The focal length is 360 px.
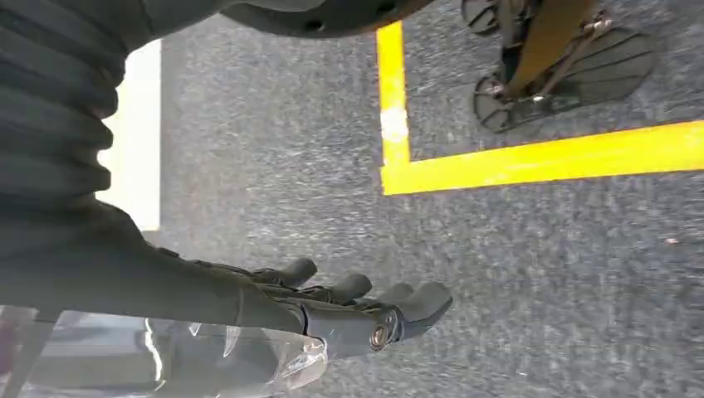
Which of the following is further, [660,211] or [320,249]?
[320,249]

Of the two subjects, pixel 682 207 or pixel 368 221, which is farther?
pixel 368 221

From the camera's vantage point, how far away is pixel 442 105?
0.581 m

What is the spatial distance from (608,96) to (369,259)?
17.03 inches

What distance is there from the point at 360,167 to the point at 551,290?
374 mm

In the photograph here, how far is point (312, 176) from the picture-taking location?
0.766 m

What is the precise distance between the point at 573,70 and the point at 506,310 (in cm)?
33.2

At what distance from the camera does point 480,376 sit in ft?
1.733

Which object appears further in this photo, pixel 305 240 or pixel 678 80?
pixel 305 240

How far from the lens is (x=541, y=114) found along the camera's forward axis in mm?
483

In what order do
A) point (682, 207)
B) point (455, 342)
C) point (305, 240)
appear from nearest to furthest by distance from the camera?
point (682, 207), point (455, 342), point (305, 240)

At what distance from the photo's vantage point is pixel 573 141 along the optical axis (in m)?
0.461

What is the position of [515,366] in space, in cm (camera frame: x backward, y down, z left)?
(-49.8, 23.0, -22.7)

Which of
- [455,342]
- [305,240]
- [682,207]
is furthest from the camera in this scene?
[305,240]

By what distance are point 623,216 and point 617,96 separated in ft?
0.476

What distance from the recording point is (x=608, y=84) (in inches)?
17.01

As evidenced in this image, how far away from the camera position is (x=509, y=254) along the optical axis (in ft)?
1.669

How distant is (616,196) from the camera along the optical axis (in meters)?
0.432

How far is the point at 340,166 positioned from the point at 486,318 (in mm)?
379

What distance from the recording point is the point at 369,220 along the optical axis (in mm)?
669

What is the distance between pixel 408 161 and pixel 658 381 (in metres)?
0.430

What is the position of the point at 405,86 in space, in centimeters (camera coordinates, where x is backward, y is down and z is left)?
(-62.5, -20.0, -9.2)

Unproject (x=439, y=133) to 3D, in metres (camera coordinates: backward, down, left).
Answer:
(-0.583, -0.110, -0.141)
